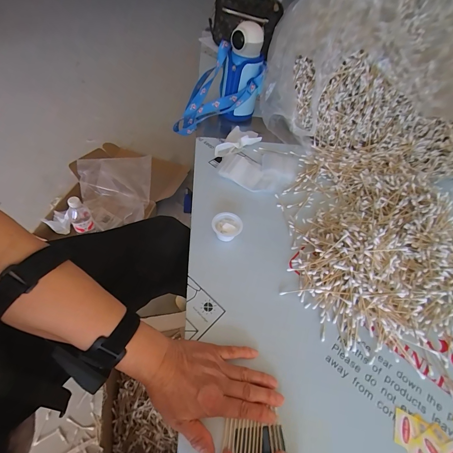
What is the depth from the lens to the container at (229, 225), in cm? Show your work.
Edges: (211, 225), (242, 225)
Actual span across the line of sight ≈ 5.8 cm
Span in the image = 242 - 211 = 31 px
Focal length ≈ 260 px
Depth = focal length × actual span / span in the image = 260 × 5.8 / 31 = 48.6 cm
